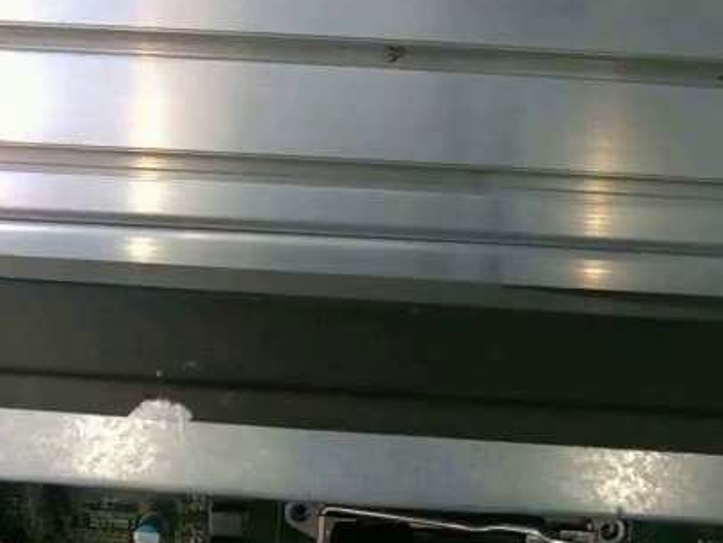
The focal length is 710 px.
The spot at pixel (656,168) lies at roughly 24.8 cm from the camera.
The distance between the lens and the spot at pixel (248,81) is 23.8 cm.
Between the spot at pixel (643,125) and the spot at pixel (248,81), the distance is 13.6 cm.
Going straight from the spot at pixel (471,105) to the spot at pixel (656,168) covers 6.7 cm.
